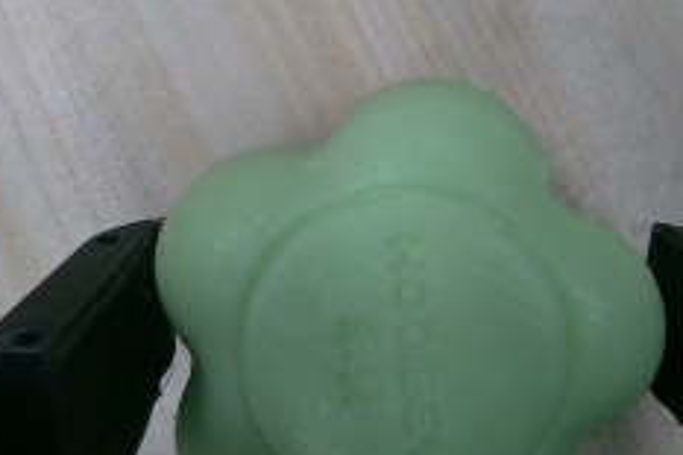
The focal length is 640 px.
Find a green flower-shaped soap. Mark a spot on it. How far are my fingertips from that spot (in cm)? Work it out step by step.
Where the fingertips would meet: pixel (392, 245), depth: about 11.2 cm
Green flower-shaped soap: pixel (417, 318), depth: about 7.4 cm
Ahead = object depth - fingertip depth = 7.4 - 11.2 = -3.8 cm
Right of the fingertips: about 0.0 cm
Down from the fingertips: about 0.6 cm
Distance = sqrt(ahead^2 + right^2 + down^2) = sqrt((-3.8)^2 + 0.0^2 + 0.6^2) = 3.8 cm
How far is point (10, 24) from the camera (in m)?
0.11
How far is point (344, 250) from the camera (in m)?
0.07
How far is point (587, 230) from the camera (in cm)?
6.7
